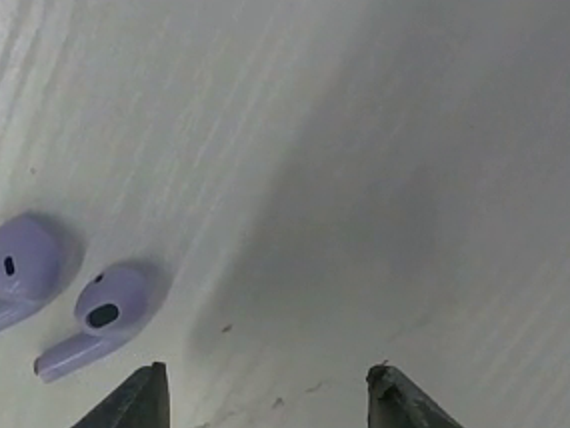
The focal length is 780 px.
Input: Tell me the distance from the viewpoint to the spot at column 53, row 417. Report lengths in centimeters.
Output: The depth is 16.7 cm.
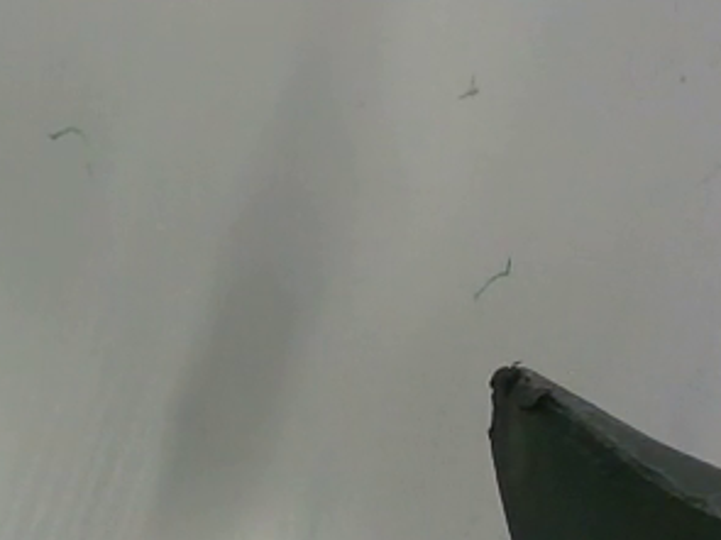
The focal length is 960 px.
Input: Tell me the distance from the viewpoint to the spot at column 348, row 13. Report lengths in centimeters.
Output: The depth is 29.7 cm.
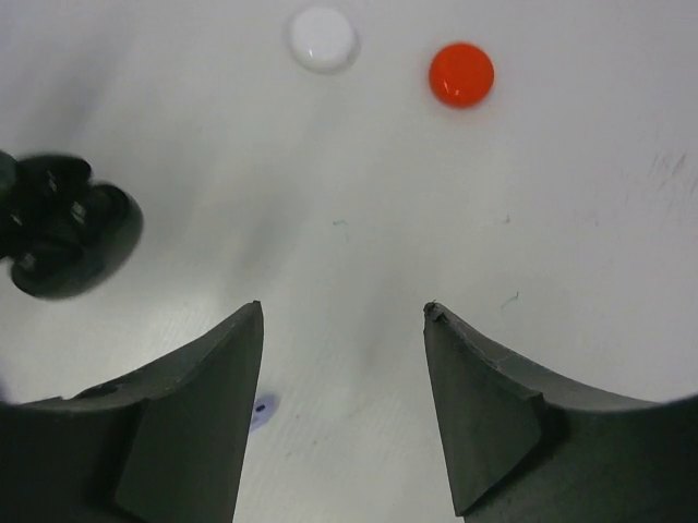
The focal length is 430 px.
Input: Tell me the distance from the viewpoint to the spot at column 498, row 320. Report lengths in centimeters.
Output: The depth is 30.6 cm.
